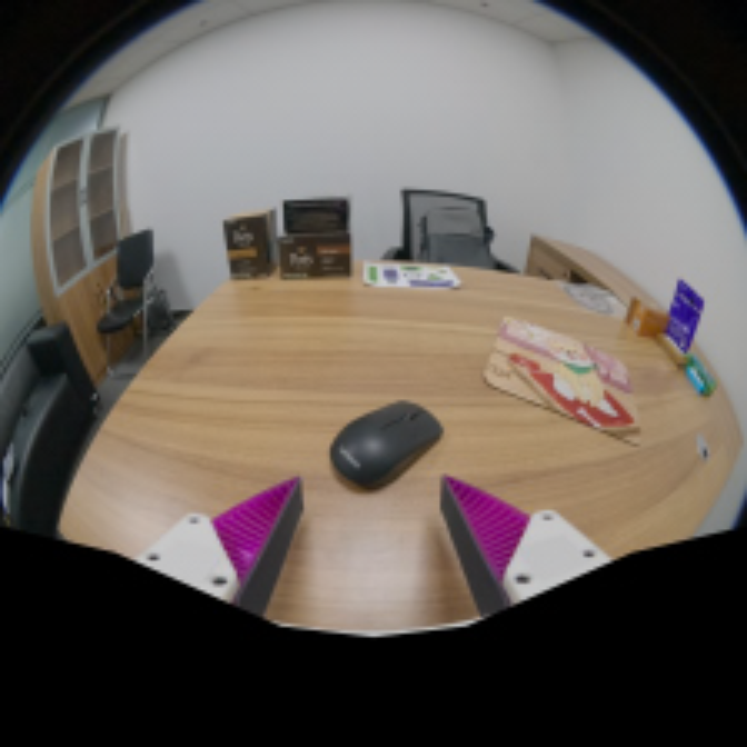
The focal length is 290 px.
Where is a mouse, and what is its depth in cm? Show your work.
Position in the image: (378, 448)
Edge pixels: (362, 417), (406, 467)
Apparent span = sqrt((406 - 362)**2 + (467 - 417)**2) = 67 px
Actual span ~ 5.7 cm
Distance from the camera = focal length * actual span / apparent span = 290 * 5.7 / 67 = 24.7 cm
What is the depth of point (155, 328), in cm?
176.8
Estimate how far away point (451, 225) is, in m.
1.13
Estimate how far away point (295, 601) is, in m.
0.15
